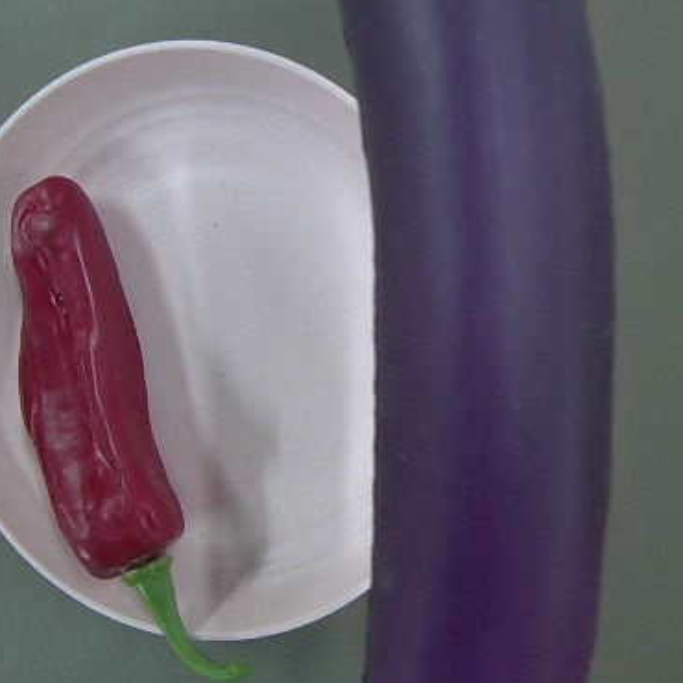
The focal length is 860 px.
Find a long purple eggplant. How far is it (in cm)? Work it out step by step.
Pixel: (486, 342)
Edge pixels: (376, 323), (614, 317)
Span in the image = sqrt((614 - 376)**2 + (323 - 317)**2) = 238 px
Physical span ~ 2.4 cm
Depth = focal length * physical span / span in the image = 860 * 2.4 / 238 = 8.7 cm
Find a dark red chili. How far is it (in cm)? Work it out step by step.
Pixel: (89, 394)
Edge pixels: (22, 192), (161, 630)
Span in the image = sqrt((161 - 22)**2 + (630 - 192)**2) = 460 px
Physical span ~ 16.0 cm
Depth = focal length * physical span / span in the image = 860 * 16.0 / 460 = 29.9 cm
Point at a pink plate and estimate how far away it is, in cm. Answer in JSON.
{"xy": [255, 213], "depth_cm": 30.3}
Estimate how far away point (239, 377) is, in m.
0.310
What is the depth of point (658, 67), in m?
0.271
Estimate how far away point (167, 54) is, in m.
0.284
